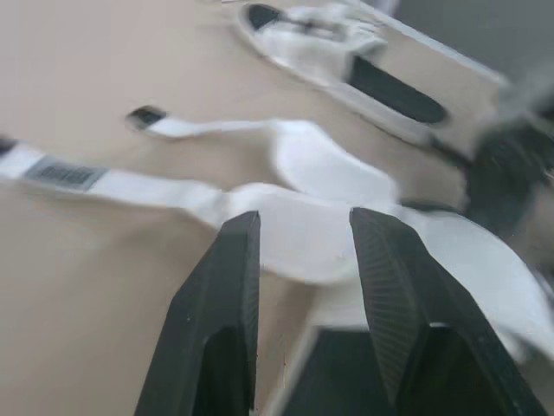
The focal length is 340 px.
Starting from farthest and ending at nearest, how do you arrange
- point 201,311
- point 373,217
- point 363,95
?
point 363,95 > point 373,217 > point 201,311

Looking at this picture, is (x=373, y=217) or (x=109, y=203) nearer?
(x=373, y=217)

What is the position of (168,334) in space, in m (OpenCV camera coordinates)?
(-0.019, 0.022, 0.059)

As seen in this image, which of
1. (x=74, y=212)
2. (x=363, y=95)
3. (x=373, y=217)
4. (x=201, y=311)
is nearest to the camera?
(x=201, y=311)

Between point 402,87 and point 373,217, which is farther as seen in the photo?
point 402,87

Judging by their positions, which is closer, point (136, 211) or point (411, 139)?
point (136, 211)

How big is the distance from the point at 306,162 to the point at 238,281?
0.158 meters

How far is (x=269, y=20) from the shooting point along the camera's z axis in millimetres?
356

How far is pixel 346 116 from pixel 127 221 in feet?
0.803

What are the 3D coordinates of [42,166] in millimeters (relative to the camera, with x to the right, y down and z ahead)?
(-129, -22, 186)

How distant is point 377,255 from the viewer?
0.251ft

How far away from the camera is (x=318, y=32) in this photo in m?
0.328

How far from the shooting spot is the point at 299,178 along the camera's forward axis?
20.5 centimetres

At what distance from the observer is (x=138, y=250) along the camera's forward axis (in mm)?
168

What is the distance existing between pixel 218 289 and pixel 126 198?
0.474ft

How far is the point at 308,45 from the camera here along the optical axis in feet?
1.087

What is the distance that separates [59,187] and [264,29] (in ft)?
0.854

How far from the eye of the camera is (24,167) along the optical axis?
0.596 feet

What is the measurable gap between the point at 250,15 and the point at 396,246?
0.367 meters

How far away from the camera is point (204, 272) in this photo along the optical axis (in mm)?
68

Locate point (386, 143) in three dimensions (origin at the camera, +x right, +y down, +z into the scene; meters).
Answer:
(0.106, -0.061, 0.332)

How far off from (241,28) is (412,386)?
0.374 m

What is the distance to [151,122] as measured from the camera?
24.4 centimetres
